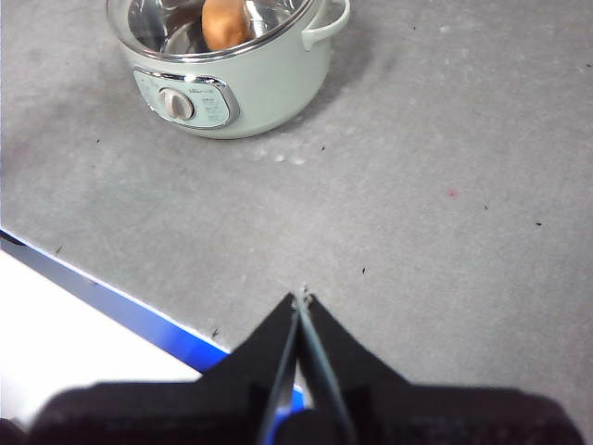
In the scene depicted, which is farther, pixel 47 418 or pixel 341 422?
pixel 341 422

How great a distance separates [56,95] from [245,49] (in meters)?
0.35

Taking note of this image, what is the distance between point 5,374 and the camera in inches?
16.55

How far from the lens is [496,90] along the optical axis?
1.699 feet

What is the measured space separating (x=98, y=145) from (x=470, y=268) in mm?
473

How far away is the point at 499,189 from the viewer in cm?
45.3

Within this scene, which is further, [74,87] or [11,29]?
[11,29]

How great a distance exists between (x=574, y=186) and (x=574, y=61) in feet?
0.63

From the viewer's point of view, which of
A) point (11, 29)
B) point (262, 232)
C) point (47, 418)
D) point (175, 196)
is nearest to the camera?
point (47, 418)

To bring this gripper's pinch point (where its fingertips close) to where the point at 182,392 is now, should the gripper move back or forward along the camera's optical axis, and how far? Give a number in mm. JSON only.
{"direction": "back", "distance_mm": 78}

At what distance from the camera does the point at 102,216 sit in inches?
19.34

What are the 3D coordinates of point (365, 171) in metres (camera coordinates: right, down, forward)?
(0.071, -0.057, 0.483)

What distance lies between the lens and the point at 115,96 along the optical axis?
58.4cm

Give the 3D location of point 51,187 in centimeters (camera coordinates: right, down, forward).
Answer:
(-31.2, -4.1, 51.9)

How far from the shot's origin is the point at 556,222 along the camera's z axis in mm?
428

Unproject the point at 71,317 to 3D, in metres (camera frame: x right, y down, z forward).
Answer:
(-0.246, 0.102, 0.445)

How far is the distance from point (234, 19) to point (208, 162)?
16.9cm

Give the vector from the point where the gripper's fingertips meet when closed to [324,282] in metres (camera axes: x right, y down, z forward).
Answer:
(0.021, 0.036, 0.291)

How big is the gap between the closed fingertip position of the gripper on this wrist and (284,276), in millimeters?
301

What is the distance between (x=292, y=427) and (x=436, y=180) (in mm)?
414

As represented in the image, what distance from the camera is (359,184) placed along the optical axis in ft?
1.56

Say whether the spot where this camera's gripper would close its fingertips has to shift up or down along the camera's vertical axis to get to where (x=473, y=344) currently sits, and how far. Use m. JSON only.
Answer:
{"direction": "down", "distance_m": 0.086}

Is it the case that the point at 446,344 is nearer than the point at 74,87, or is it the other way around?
the point at 446,344

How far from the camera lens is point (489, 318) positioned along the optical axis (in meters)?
0.39

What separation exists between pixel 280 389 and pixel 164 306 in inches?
14.59

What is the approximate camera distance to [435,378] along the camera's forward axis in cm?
37.1

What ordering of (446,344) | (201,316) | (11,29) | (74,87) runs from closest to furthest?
(446,344), (201,316), (74,87), (11,29)
